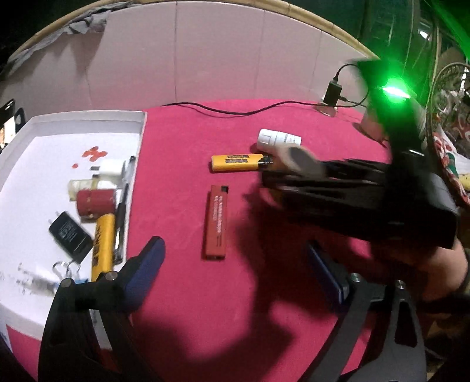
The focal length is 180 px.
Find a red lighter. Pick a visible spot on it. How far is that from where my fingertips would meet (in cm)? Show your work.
Where the fingertips would meet: pixel (232, 239), depth ≈ 13.1 cm
Red lighter: pixel (216, 222), depth ≈ 16.5 cm
Ahead = object depth − fingertip depth = 16.5 − 13.1 = 3.4 cm
Right of the fingertips ≈ -1.4 cm
Down from the fingertips ≈ -0.8 cm
Straight-line distance = √(ahead² + right² + down²) = √(3.4² + (-1.4)² + (-0.8)²) = 3.8 cm
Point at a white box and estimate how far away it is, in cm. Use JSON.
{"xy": [88, 116], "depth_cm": 21.2}
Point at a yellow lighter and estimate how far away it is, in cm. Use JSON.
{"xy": [235, 162], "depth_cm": 22.2}
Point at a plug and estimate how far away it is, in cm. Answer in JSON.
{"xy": [333, 93], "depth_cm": 37.5}
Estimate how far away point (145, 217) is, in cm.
17.1
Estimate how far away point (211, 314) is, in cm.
11.9
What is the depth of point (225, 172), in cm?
22.7
